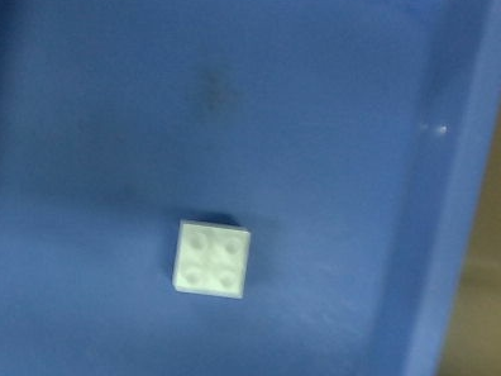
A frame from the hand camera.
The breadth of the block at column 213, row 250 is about 3.3 cm.
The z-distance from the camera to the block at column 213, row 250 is 27.5 cm.
